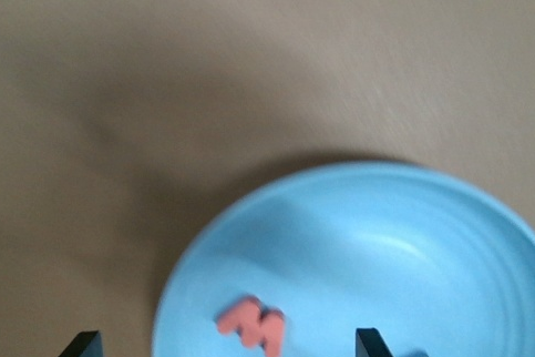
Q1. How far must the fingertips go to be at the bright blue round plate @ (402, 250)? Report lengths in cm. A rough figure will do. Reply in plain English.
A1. Looks like 9 centimeters.

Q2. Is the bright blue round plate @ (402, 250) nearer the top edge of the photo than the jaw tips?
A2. Yes.

